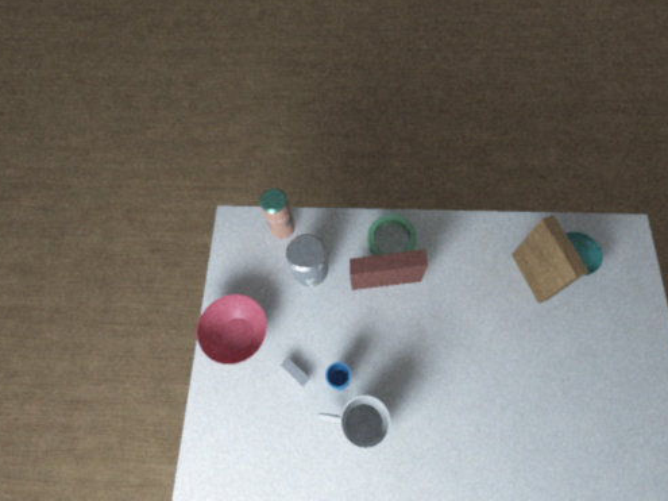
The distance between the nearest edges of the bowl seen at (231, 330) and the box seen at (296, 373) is 50 mm.
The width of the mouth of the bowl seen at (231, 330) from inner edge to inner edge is 130 mm.
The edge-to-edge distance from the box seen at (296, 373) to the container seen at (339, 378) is 31 mm.
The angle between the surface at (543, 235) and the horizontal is 89 degrees.
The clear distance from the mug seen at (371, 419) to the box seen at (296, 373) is 62 mm.
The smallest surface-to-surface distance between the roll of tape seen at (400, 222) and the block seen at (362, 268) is 15 mm.
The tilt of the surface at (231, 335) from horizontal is 0 degrees.
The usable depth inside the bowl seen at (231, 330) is 48 mm.
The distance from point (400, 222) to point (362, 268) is 173 mm.
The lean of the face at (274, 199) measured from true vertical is 89 degrees.
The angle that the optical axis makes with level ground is 69 degrees.
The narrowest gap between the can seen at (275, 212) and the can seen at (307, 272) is 51 mm.
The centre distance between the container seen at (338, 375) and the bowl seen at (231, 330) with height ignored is 218 mm.
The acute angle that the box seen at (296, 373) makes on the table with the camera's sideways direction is 42 degrees.
